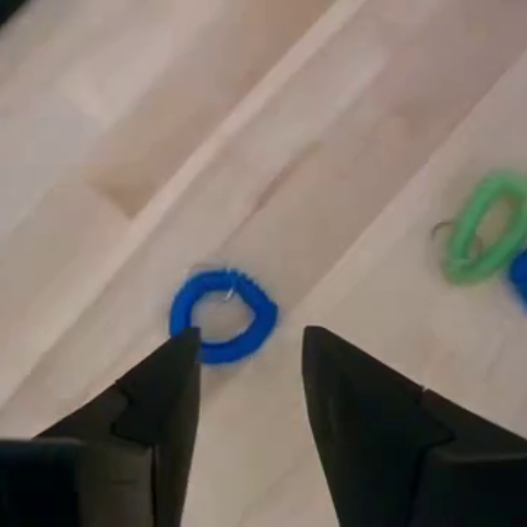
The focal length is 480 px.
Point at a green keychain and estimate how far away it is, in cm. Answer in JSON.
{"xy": [505, 183], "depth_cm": 22.9}
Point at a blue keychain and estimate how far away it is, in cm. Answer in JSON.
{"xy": [221, 280], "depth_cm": 23.5}
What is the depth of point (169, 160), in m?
0.258
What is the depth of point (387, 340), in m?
0.227
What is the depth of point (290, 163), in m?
0.249
